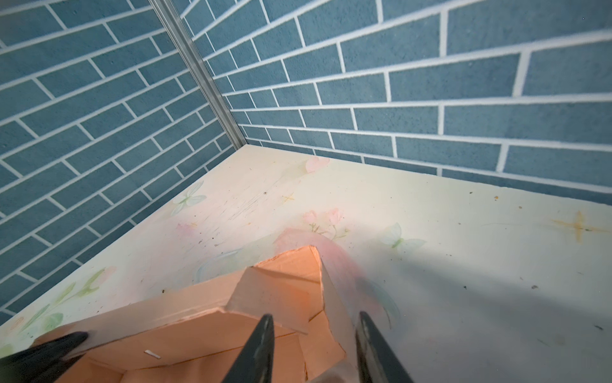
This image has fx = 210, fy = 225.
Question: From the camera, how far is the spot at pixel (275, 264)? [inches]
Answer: 5.8 inches

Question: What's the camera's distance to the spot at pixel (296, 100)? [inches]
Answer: 16.0 inches

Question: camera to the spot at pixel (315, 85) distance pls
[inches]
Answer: 13.9 inches

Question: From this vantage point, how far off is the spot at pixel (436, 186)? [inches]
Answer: 10.9 inches

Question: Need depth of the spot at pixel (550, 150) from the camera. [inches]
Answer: 8.1 inches

